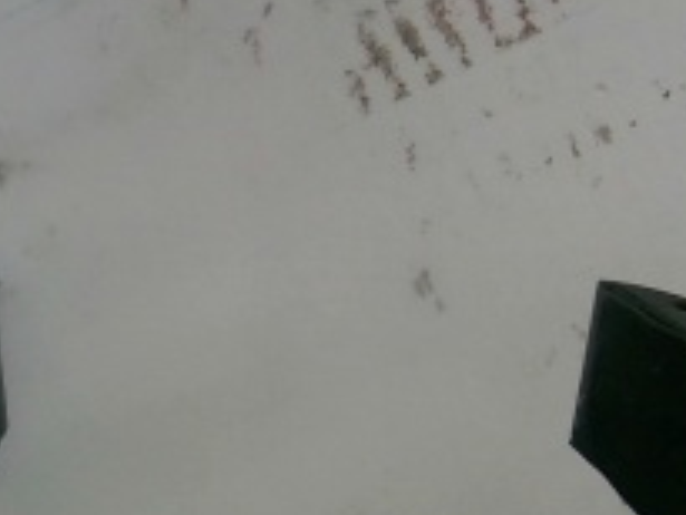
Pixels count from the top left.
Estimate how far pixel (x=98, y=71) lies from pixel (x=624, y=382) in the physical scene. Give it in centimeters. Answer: 17.8 cm
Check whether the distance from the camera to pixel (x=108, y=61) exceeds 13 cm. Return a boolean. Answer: true
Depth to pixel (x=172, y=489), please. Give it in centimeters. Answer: 25.6 cm
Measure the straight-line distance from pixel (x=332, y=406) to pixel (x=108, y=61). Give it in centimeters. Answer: 13.9 cm
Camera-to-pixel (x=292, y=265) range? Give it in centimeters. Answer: 24.4 cm
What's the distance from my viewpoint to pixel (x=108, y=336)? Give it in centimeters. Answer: 23.7 cm
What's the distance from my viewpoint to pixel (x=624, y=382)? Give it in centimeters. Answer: 9.5 cm
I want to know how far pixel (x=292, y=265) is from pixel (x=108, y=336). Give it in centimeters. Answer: 6.7 cm
